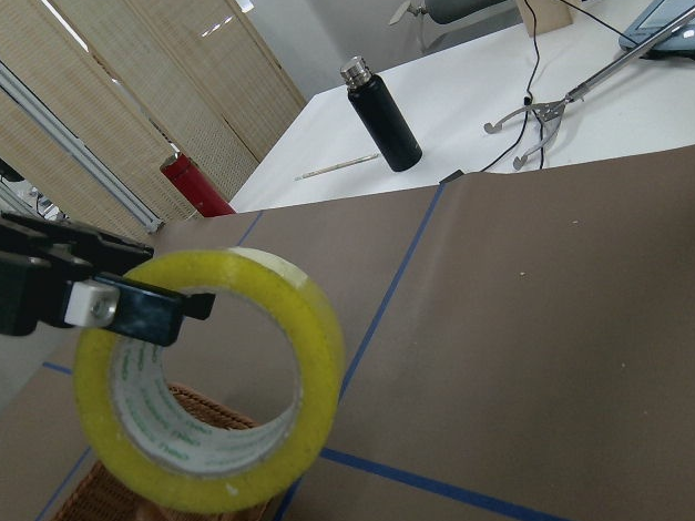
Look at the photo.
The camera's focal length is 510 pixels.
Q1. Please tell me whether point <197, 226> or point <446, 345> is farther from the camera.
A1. point <197, 226>

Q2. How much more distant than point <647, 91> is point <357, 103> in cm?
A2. around 16.1 cm

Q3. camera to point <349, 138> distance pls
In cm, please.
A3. around 126.8 cm

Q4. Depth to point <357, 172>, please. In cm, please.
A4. around 111.8 cm

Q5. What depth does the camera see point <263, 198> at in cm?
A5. around 129.8 cm

